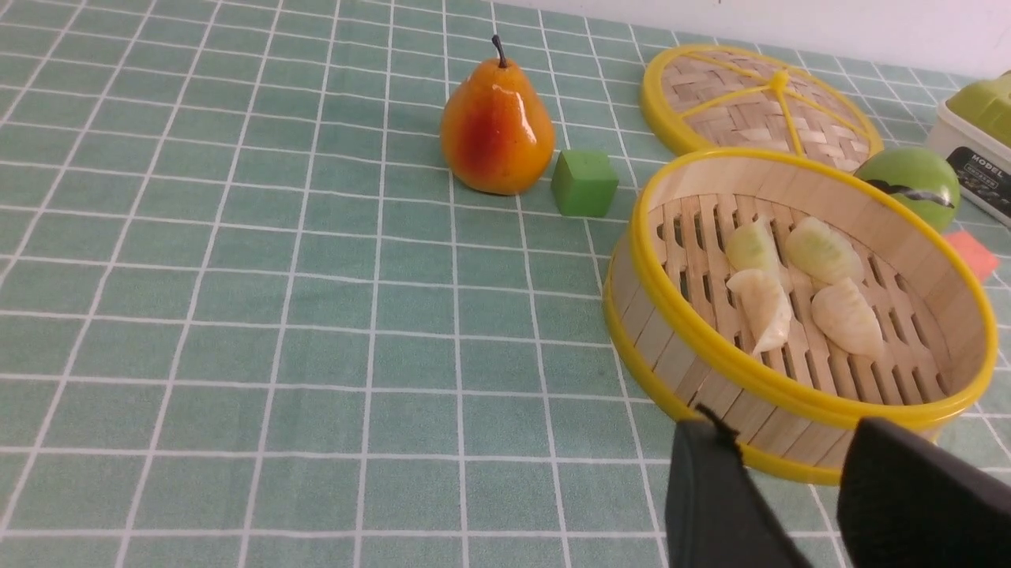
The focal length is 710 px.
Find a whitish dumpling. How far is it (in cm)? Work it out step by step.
Location: (756, 286)
Edge pixels: (748, 268), (777, 348)
Size in pixels = √((777 − 748)² + (348 − 268)²) = 85 px
True size ≈ 5.0 cm
Distance from the camera = focal length × true size / size in pixels = 710 × 5.0 / 85 = 41.8 cm
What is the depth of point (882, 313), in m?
0.457
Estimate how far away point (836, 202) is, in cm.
50.3
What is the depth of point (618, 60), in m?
0.691
